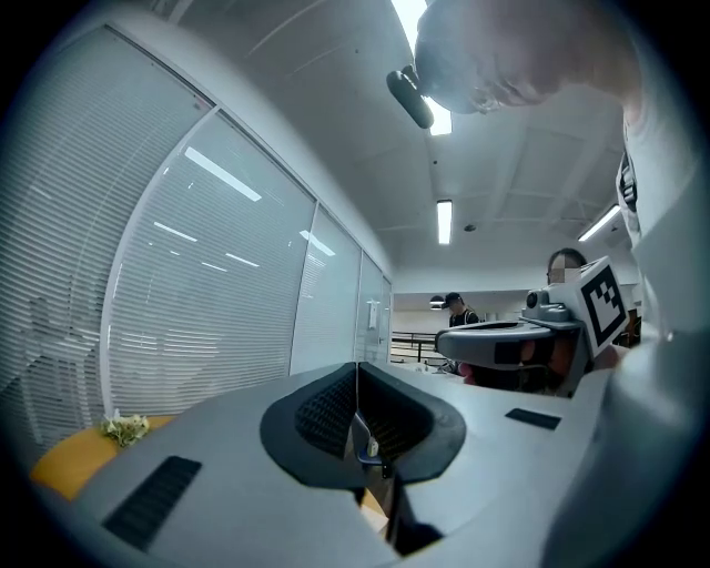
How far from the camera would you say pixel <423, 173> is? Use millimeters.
Pixel <423, 173> sits about 2417 millimeters away.
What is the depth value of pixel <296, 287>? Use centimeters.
Around 129.1 centimeters.
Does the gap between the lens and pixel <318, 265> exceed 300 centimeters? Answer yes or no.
No
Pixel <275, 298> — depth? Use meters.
1.102 meters from the camera.
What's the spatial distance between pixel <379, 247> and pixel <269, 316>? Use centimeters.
Roughly 272.8 centimeters in a straight line.
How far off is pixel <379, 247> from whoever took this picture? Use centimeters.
About 336.3 centimeters from the camera.
